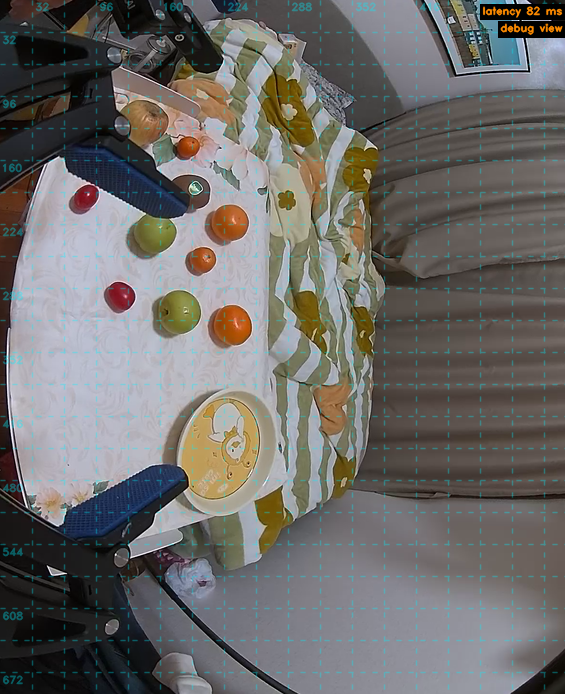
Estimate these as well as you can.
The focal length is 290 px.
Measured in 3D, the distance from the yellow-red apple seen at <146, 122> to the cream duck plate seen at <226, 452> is forty-eight centimetres.
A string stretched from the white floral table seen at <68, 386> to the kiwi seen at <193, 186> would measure thirty centimetres.
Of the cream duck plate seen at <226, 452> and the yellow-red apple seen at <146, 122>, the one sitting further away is the cream duck plate.
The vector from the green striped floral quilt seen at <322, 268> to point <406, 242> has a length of sixty-one centimetres.
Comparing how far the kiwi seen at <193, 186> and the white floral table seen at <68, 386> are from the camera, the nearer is the white floral table.
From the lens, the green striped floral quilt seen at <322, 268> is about one hundred one centimetres away.
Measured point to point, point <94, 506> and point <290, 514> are eighty-eight centimetres apart.
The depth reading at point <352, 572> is seventy-four centimetres.
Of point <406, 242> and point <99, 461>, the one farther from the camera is point <406, 242>.
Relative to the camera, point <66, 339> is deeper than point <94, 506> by nineteen centimetres.
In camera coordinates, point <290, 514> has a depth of eighty-one centimetres.
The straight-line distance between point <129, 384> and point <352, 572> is ninety-two centimetres.
